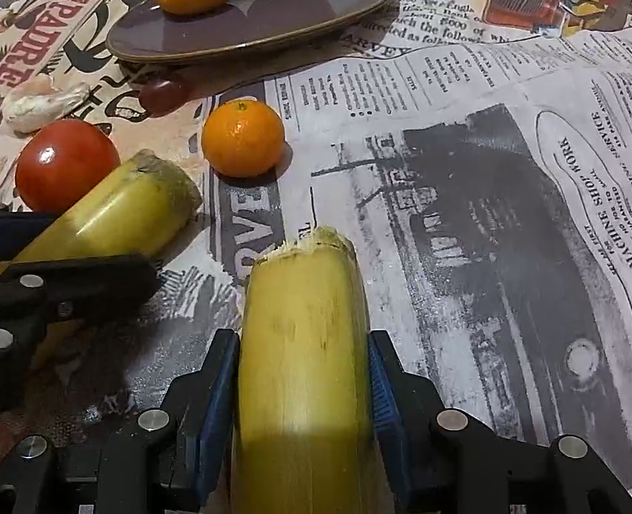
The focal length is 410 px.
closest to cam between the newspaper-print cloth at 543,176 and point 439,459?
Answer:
point 439,459
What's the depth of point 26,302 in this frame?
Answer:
8.4 centimetres
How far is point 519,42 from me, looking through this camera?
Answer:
19.2 centimetres
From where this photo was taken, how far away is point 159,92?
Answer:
19.3 centimetres
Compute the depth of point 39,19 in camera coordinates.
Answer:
27.8 centimetres
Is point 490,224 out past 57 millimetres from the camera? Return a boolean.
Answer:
true
